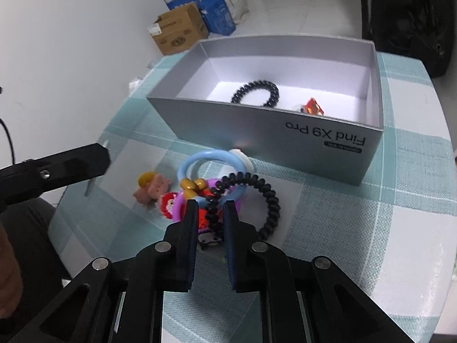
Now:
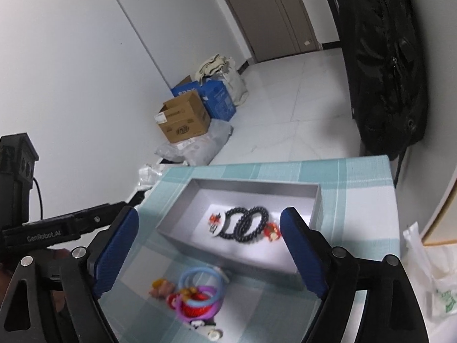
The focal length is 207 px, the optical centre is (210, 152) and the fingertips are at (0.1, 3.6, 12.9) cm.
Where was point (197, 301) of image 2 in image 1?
[205, 199]
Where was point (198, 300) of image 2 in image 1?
[208, 198]
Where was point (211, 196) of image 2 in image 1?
[221, 69]
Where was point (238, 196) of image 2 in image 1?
[260, 62]
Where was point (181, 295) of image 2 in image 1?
[181, 193]
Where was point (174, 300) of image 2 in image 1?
[171, 203]
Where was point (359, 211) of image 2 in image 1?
[405, 104]
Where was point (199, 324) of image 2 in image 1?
[211, 240]
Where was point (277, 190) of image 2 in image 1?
[316, 49]
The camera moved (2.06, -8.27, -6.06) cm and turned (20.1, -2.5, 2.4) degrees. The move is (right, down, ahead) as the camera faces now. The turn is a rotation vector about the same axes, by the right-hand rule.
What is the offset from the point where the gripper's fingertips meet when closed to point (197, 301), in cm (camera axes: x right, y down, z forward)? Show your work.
Same point in image 1: (205, 199)
Lens distortion: too large to triangulate
Depth by eye: about 17.8 cm
Right of the camera: about -1.4 cm
Down from the camera: about 15.9 cm
Offset = (right, down, depth) - fingertips = (-1.4, 15.9, 17.8) - (0.1, 3.6, 12.9) = (-1.5, 12.3, 4.9) cm
If I closed now, would that point be between the fingertips? no
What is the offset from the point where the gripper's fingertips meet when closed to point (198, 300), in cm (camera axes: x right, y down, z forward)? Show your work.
Same point in image 1: (208, 198)
Lens distortion: too large to triangulate
Depth by eye: about 19.1 cm
Right of the camera: about -1.3 cm
Down from the camera: about 16.9 cm
Offset = (right, down, depth) - fingertips = (-1.3, 16.9, 19.1) - (0.1, 3.6, 12.9) = (-1.4, 13.3, 6.2) cm
If I closed now, would that point be between the fingertips? no
